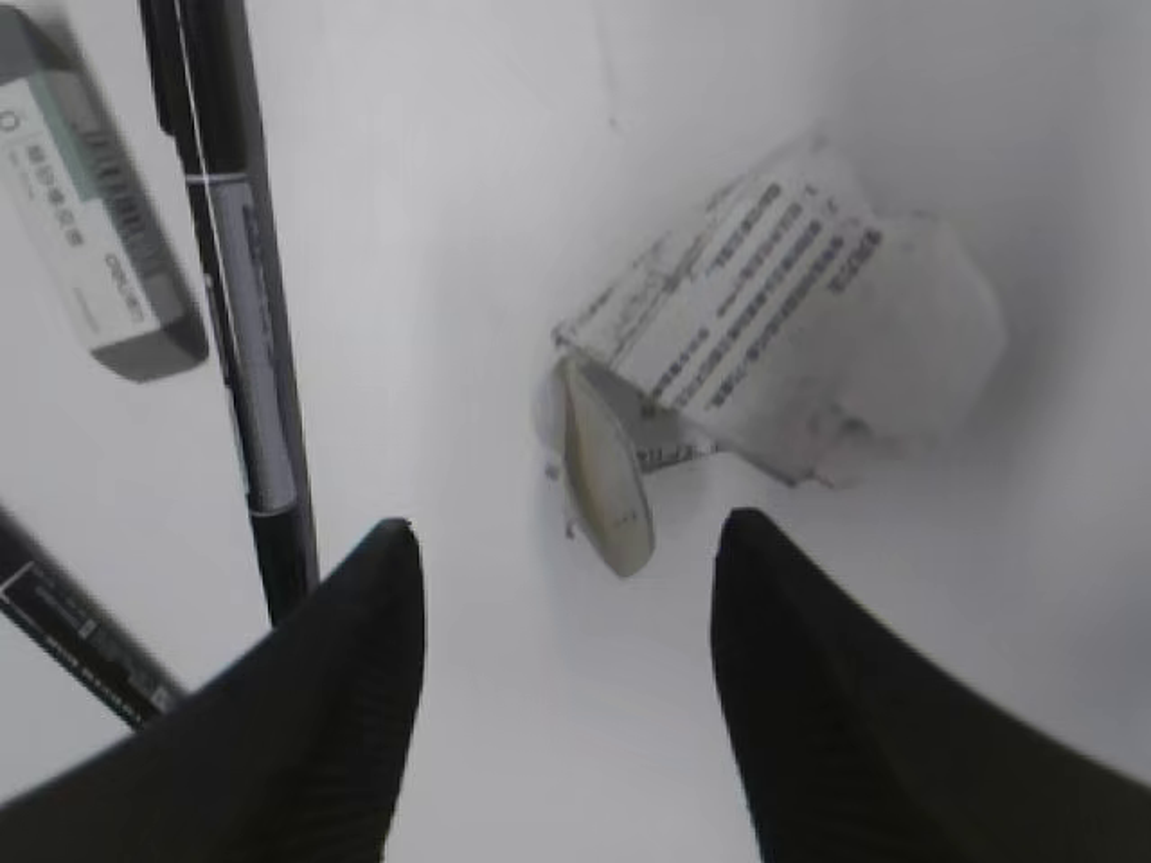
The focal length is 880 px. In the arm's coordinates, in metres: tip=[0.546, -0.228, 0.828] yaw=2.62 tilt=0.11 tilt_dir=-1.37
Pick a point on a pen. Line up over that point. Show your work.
Pen: at (198, 36)
Where the gripper would land: (577, 507)
Offset right in the image: about -0.060 m
Offset up in the image: about 0.070 m
Image right, in the arm's axes = (cos(yaw), sin(yaw)) = (cos(2.62), sin(2.62)) = (-0.867, 0.498)
Image up, in the arm's axes = (-sin(yaw), cos(yaw)) = (-0.498, -0.867)
Move = offset right * image right + offset up * image up = -0.060 * (-0.867, 0.498) + 0.070 * (-0.498, -0.867) = (0.017, -0.091) m
New position = tip + move = (0.546, -0.228) + (0.017, -0.091) = (0.563, -0.319) m
Length of the move = sqrt(0.017^2 + (-0.091)^2) = 0.093 m
Already lined up (within 0.02 m)? 0.093 >= 0.02, so no
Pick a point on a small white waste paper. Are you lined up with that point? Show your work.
Small white waste paper: at (804, 333)
Where the gripper would land: (577, 507)
Offset right in the image: about 0.040 m
Offset up in the image: about 0.022 m
Image right, in the arm's axes = (cos(yaw), sin(yaw)) = (cos(2.62), sin(2.62)) = (-0.867, 0.498)
Image up, in the arm's axes = (-sin(yaw), cos(yaw)) = (-0.498, -0.867)
Move = offset right * image right + offset up * image up = 0.040 * (-0.867, 0.498) + 0.022 * (-0.498, -0.867) = (-0.046, 0.001) m
New position = tip + move = (0.546, -0.228) + (-0.046, 0.001) = (0.500, -0.227) m
Length of the move = sqrt((-0.046)^2 + 0.001^2) = 0.046 m
Lined up (within 0.02 m)? 0.046 >= 0.02, so no
